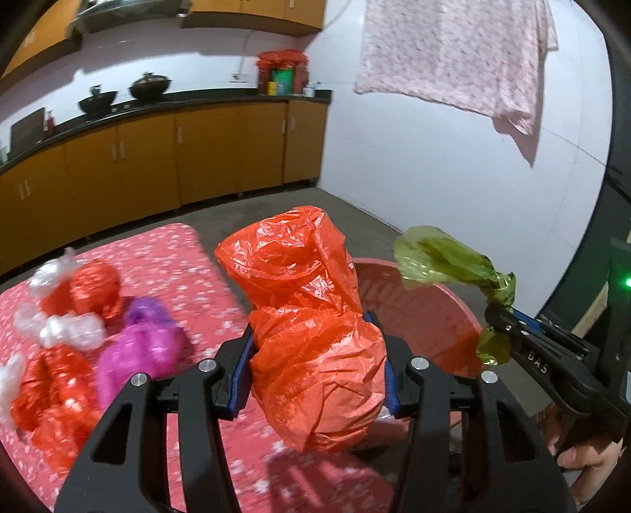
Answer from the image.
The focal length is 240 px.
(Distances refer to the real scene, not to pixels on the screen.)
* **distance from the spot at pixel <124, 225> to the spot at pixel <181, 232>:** 1.412m.
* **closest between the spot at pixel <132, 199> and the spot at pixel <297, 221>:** The spot at pixel <297, 221>.
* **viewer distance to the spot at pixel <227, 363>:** 0.078m.
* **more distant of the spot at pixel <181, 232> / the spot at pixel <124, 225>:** The spot at pixel <124, 225>.
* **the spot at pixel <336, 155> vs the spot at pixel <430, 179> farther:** The spot at pixel <336, 155>.
